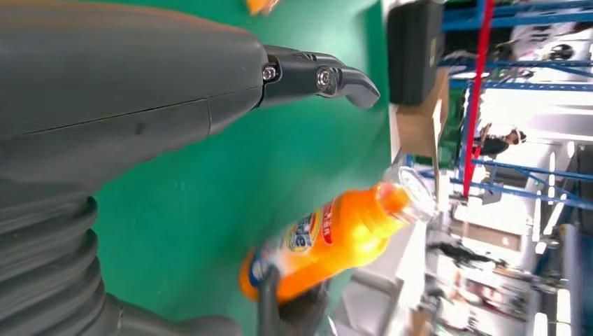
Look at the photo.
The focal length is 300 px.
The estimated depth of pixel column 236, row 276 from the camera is 42.8 cm.
